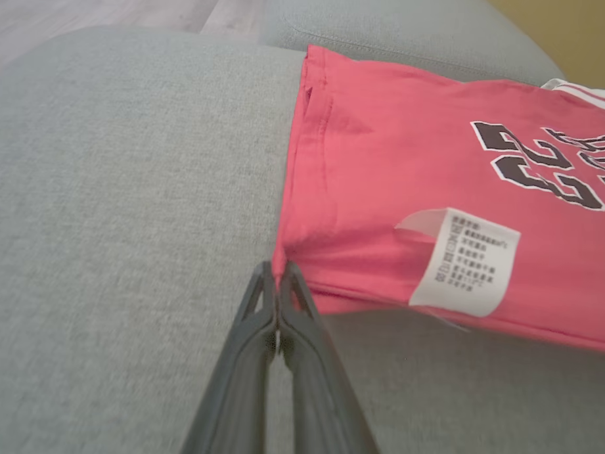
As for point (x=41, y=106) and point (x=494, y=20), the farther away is point (x=494, y=20).
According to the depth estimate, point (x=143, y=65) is 26.6 centimetres from the camera.
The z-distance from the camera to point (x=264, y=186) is 18.9 centimetres.
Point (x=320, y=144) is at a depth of 20.9 centimetres.
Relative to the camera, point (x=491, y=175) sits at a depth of 21.8 centimetres.
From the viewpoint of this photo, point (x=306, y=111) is 23.1 centimetres away.
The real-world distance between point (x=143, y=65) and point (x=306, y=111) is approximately 15.3 centimetres.
